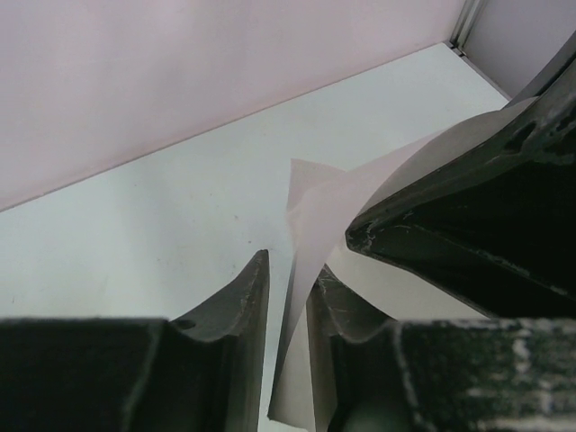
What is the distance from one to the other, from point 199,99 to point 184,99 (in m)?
0.027

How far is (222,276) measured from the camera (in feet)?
1.755

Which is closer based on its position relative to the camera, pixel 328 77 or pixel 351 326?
pixel 351 326

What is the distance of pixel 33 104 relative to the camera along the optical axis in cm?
49.8

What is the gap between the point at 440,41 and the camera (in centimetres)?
78.7

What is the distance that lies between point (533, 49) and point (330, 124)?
1.383 ft

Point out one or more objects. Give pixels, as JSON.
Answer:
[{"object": "white paper coffee filter", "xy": [315, 216]}]

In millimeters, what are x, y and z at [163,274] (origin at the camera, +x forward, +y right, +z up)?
(539, -196, -86)

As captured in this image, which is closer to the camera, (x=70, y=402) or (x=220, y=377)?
(x=70, y=402)

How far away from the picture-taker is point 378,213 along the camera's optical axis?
0.419 feet

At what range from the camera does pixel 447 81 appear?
71.9 centimetres

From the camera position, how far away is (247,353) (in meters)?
0.072

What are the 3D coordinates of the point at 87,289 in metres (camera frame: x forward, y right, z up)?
(0.532, -0.310, -0.108)

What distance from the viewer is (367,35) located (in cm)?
67.6

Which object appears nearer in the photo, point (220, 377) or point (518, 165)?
point (220, 377)

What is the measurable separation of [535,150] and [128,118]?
616mm

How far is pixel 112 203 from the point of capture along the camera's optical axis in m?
0.601

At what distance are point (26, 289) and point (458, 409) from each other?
66.3 centimetres
